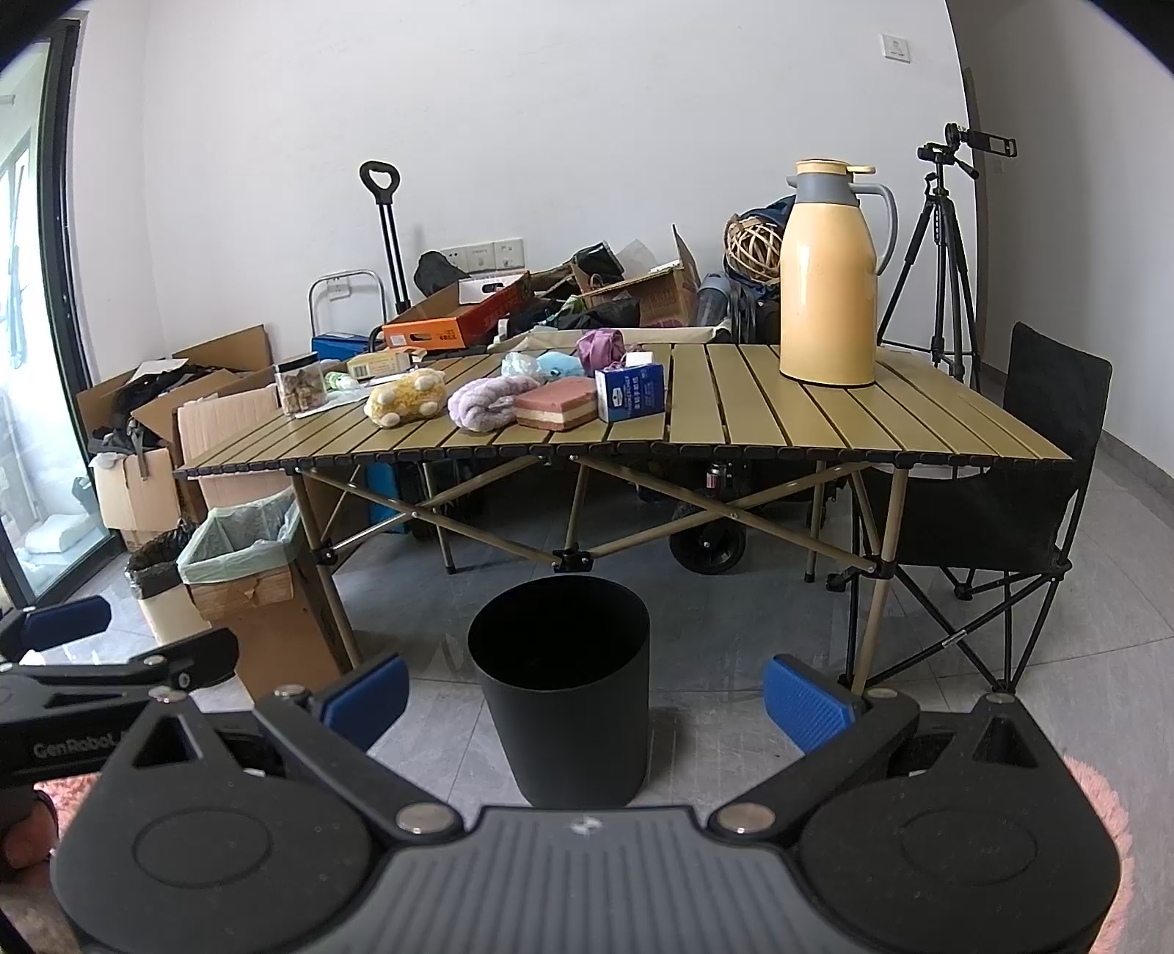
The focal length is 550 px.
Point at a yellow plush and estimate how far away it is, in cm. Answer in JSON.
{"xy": [417, 395], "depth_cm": 64.1}
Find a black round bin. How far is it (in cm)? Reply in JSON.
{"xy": [560, 647], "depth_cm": 76.1}
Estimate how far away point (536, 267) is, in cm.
145.3
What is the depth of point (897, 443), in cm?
48.0
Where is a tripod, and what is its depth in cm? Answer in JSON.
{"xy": [939, 207], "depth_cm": 95.1}
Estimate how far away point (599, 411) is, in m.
0.585
